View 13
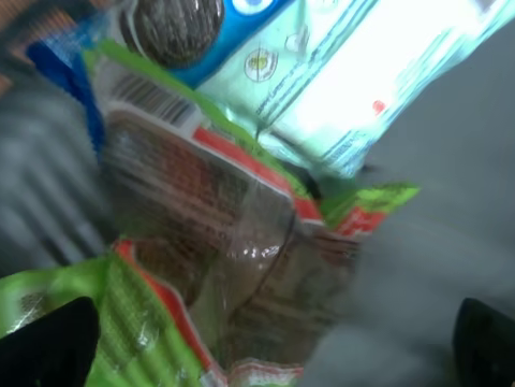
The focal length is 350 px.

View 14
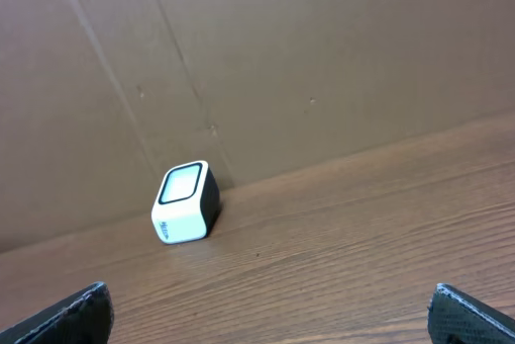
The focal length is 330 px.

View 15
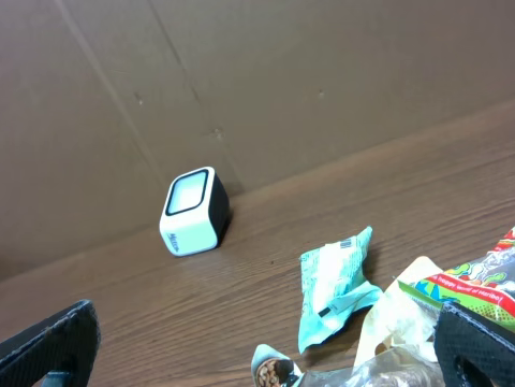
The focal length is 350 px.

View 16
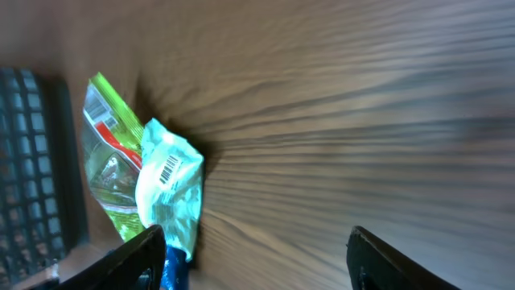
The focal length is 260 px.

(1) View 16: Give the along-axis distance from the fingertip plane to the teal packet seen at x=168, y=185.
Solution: Close to 5 in.
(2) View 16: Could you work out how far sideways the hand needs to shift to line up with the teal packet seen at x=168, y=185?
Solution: 3 in left or so.
